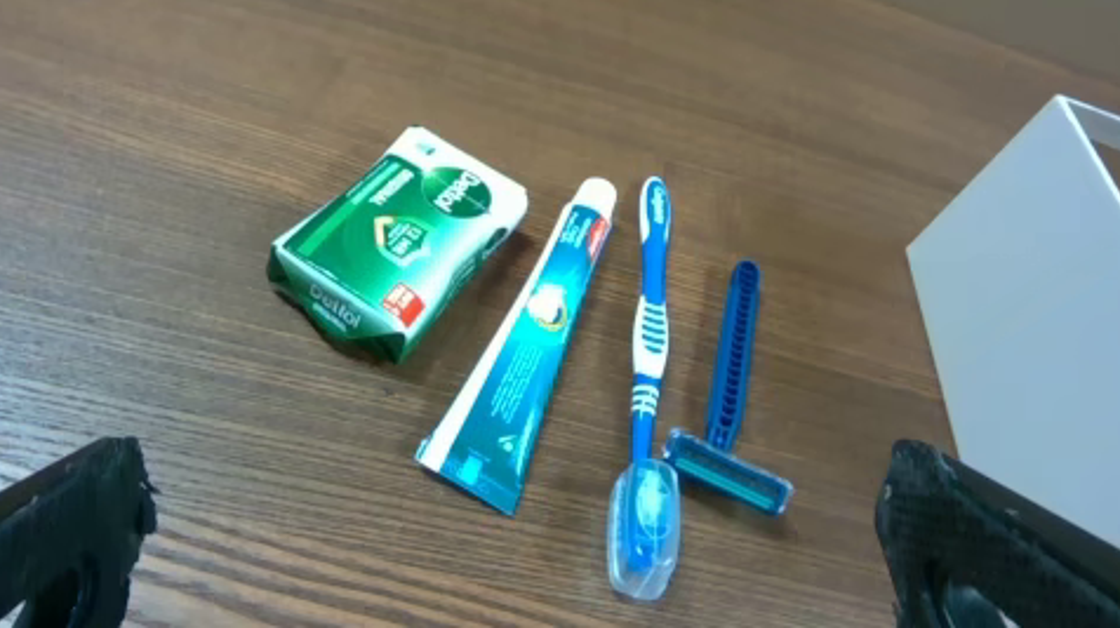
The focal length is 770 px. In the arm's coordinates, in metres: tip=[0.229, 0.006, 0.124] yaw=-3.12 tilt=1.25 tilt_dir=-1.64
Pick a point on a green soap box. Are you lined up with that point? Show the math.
Green soap box: at (401, 241)
Going straight down, the gripper lands: below the image
Error right in the image: about -0.010 m
Error up in the image: about 0.131 m
Image right, in the arm's axes = (cos(yaw), sin(yaw)) = (cos(-3.12), sin(-3.12)) = (-1.000, -0.022)
Image up, in the arm's axes = (-sin(yaw), cos(yaw)) = (0.022, -1.000)
Move = error right * image right + error up * image up = -0.010 * (-1.000, -0.022) + 0.131 * (0.022, -1.000) = (0.013, -0.131) m
Goal = tip + move = (0.229, 0.006) + (0.013, -0.131) = (0.242, -0.125) m
Distance to move = sqrt(0.013^2 + (-0.131)^2) = 0.132 m
Lined up (within 0.02 m)? 0.132 >= 0.02, so no
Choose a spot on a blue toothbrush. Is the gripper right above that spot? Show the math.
Blue toothbrush: at (650, 379)
Going straight down, the gripper lands: below the image
Error right in the image: about 0.085 m
Error up in the image: about 0.104 m
Image right, in the arm's axes = (cos(yaw), sin(yaw)) = (cos(-3.12), sin(-3.12)) = (-1.000, -0.022)
Image up, in the arm's axes = (-sin(yaw), cos(yaw)) = (0.022, -1.000)
Move = error right * image right + error up * image up = 0.085 * (-1.000, -0.022) + 0.104 * (0.022, -1.000) = (-0.083, -0.106) m
Goal = tip + move = (0.229, 0.006) + (-0.083, -0.106) = (0.146, -0.100) m
Distance to move = sqrt((-0.083)^2 + (-0.106)^2) = 0.135 m
Lined up (within 0.02 m)? 0.135 >= 0.02, so no
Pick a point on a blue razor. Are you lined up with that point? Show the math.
Blue razor: at (728, 403)
Going straight down, the gripper lands: below the image
Error right in the image: about 0.117 m
Error up in the image: about 0.102 m
Image right, in the arm's axes = (cos(yaw), sin(yaw)) = (cos(-3.12), sin(-3.12)) = (-1.000, -0.022)
Image up, in the arm's axes = (-sin(yaw), cos(yaw)) = (0.022, -1.000)
Move = error right * image right + error up * image up = 0.117 * (-1.000, -0.022) + 0.102 * (0.022, -1.000) = (-0.115, -0.105) m
Goal = tip + move = (0.229, 0.006) + (-0.115, -0.105) = (0.114, -0.099) m
Distance to move = sqrt((-0.115)^2 + (-0.105)^2) = 0.156 m
Lined up (within 0.02 m)? 0.156 >= 0.02, so no
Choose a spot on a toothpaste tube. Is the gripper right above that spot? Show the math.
Toothpaste tube: at (528, 346)
Going straight down, the gripper lands: below the image
Error right in the image: about 0.039 m
Error up in the image: about 0.108 m
Image right, in the arm's axes = (cos(yaw), sin(yaw)) = (cos(-3.12), sin(-3.12)) = (-1.000, -0.022)
Image up, in the arm's axes = (-sin(yaw), cos(yaw)) = (0.022, -1.000)
Move = error right * image right + error up * image up = 0.039 * (-1.000, -0.022) + 0.108 * (0.022, -1.000) = (-0.037, -0.109) m
Goal = tip + move = (0.229, 0.006) + (-0.037, -0.109) = (0.192, -0.103) m
Distance to move = sqrt((-0.037)^2 + (-0.109)^2) = 0.115 m
Lined up (within 0.02 m)? 0.115 >= 0.02, so no
